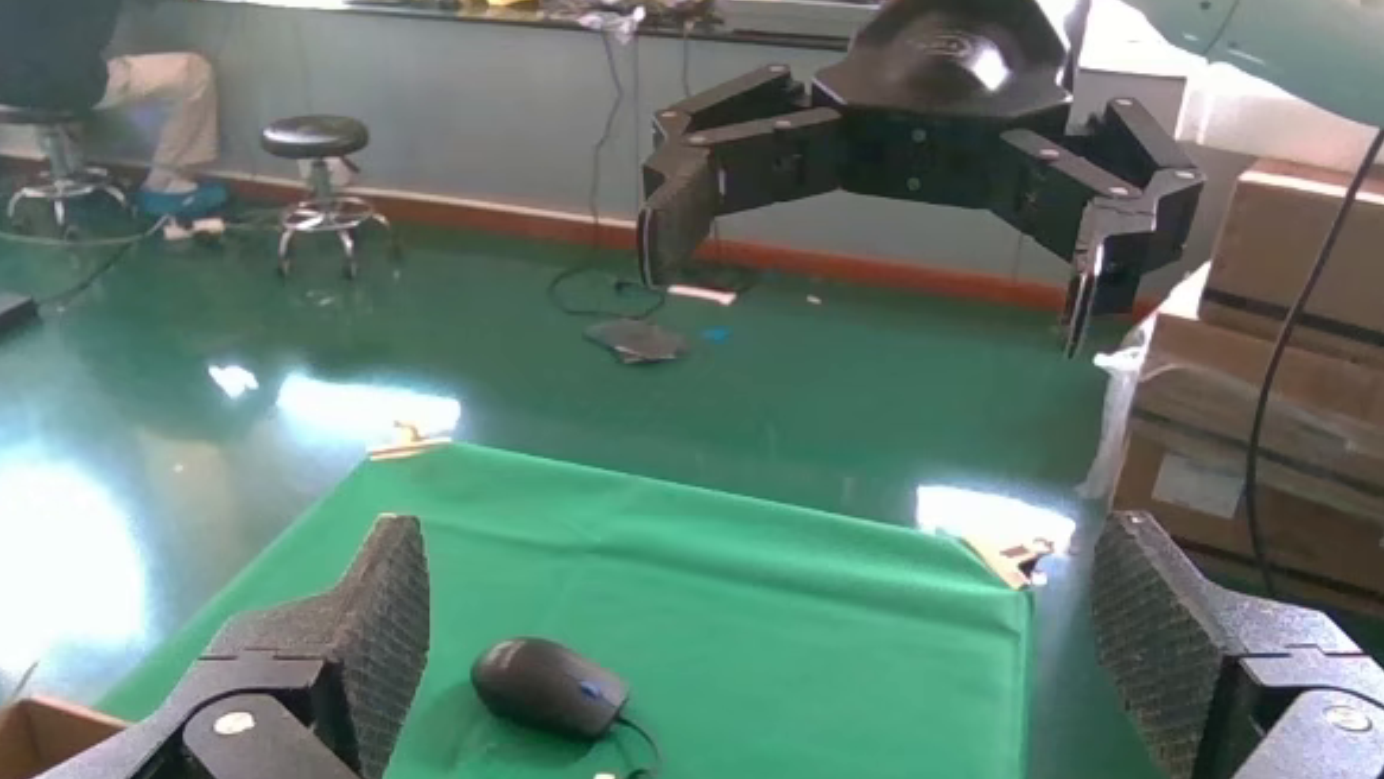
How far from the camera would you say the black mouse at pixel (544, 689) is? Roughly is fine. The black mouse at pixel (544, 689) sits about 67 centimetres away.
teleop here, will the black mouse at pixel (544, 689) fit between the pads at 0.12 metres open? yes
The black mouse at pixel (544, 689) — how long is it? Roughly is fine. around 10 centimetres
